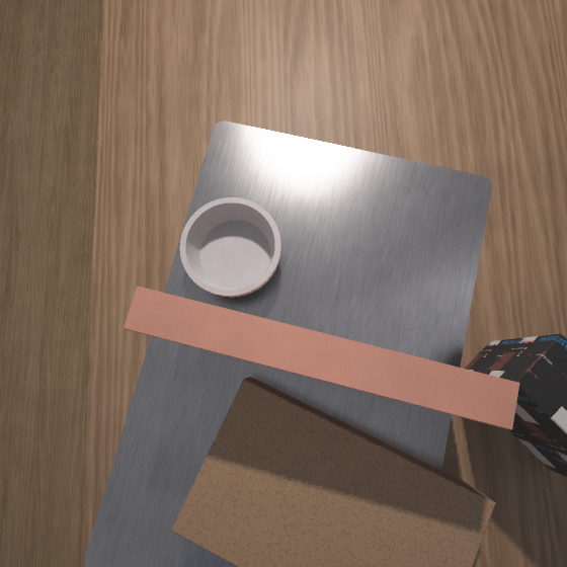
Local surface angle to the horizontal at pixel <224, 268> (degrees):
0
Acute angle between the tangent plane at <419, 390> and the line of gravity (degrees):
90
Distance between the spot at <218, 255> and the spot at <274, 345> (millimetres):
154
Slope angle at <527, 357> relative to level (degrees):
90
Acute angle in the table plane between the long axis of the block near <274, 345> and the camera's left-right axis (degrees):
14
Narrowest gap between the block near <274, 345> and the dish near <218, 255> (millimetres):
16
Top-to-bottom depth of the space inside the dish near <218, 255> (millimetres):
28
